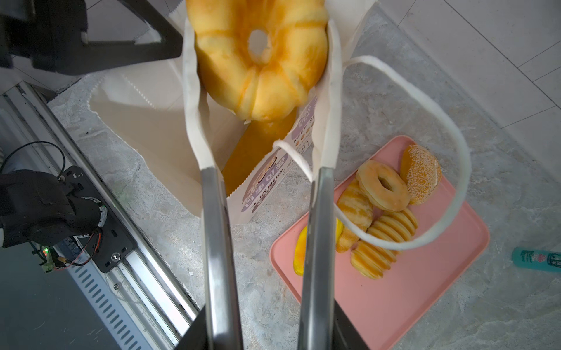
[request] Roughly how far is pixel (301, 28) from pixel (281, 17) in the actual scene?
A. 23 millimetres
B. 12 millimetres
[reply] B. 12 millimetres
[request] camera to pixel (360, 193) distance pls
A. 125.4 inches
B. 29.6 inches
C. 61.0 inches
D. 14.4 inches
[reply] D. 14.4 inches
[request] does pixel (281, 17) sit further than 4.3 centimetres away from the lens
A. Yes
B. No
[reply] A. Yes
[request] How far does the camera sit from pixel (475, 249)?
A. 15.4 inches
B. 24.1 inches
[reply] A. 15.4 inches
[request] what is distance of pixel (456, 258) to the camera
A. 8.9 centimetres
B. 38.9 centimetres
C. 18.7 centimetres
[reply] B. 38.9 centimetres
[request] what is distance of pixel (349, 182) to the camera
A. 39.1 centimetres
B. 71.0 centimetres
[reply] A. 39.1 centimetres
